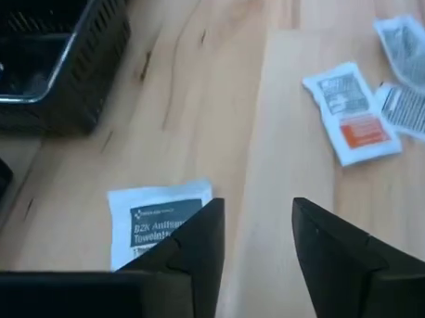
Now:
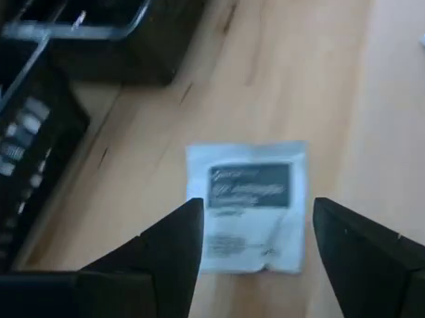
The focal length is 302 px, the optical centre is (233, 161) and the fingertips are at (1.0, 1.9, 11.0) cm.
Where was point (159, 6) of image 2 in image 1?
[73, 65]
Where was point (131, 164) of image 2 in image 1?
[56, 213]
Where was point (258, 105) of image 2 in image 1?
[171, 148]
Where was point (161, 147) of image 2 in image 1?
[85, 195]
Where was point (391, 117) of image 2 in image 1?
[281, 150]
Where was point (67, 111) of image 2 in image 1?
out of view
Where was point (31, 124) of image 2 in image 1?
out of view
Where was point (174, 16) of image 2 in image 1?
[91, 69]
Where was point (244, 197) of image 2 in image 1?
[162, 232]
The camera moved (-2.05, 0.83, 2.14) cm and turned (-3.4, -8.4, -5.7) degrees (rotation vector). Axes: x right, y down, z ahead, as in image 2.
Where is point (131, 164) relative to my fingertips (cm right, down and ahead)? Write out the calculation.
In image 1: (56, 213)
Lens distortion: small
Without the rotation = (56, 213) rotated by (3.4, 8.4, 5.7) degrees = (109, 177)
Disparity in x = 109 − 131 = -22 px
Pixels from centre = 109 − 233 = -124 px
Depth = (focal length × move right − pixels from centre × move ahead) / disparity = (302 × (-2.05) − (-124) × 2.14) / (-22) = (-619.1 − (-265.36)) / (-22) = -353.74 / (-22) = 16.1 cm
Right of the camera = (x − centre x) × depth / focal length = (131 − 233) × 16.1 / 302 = -5.4 cm
Down from the camera = (y − centre y) × depth / focal length = (164 − 161) × 16.1 / 302 = 0.2 cm
From the fingertips = (right, down, depth) − fingertips = (-5.4, 0.2, 16.1) − (1.0, 1.9, 11.0) = (-6.4, -1.7, 5.1) cm
Would closing now pinch that exact spot? no
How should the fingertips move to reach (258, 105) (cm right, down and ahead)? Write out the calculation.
In image 1: (171, 148)
Lens distortion: small
Without the rotation = (171, 148) rotated by (3.4, 8.4, 5.7) degrees = (218, 127)
Disparity in x = 218 − 258 = -40 px
Pixels from centre = 218 − 233 = -15 px
Depth = (focal length × move right − pixels from centre × move ahead) / disparity = (302 × (-2.05) − (-15) × 2.14) / (-40) = (-619.1 − (-32.1)) / (-40) = -587 / (-40) = 14.7 cm
Right of the camera = (x − centre x) × depth / focal length = (258 − 233) × 14.7 / 302 = 1.2 cm
Down from the camera = (y − centre y) × depth / focal length = (105 − 161) × 14.7 / 302 = -2.7 cm
From the fingertips = (right, down, depth) − fingertips = (1.2, -2.7, 14.7) − (1.0, 1.9, 11.0) = (0.2, -4.6, 3.7) cm
Would closing now pinch that exact spot? no
